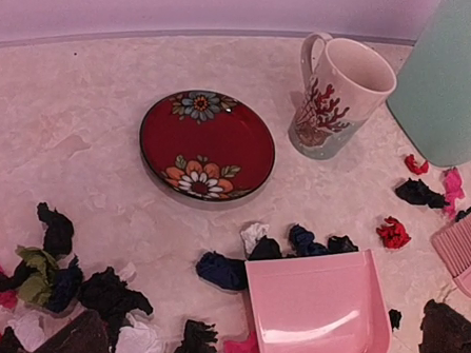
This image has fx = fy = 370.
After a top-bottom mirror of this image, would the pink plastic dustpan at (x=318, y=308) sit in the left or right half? right
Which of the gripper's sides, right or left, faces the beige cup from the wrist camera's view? right
